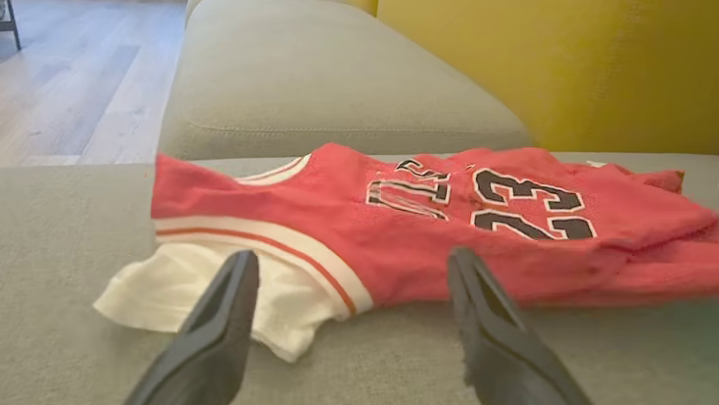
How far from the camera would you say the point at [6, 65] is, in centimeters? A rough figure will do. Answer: 179 centimeters.
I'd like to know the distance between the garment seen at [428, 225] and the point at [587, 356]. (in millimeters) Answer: 114 millimeters.
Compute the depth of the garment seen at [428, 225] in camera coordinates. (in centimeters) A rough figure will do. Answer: 27 centimeters.
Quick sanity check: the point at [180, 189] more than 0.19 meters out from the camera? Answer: Yes.
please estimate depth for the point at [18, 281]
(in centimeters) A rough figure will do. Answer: 27 centimeters.
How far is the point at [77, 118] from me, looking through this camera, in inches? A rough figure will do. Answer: 57 inches.
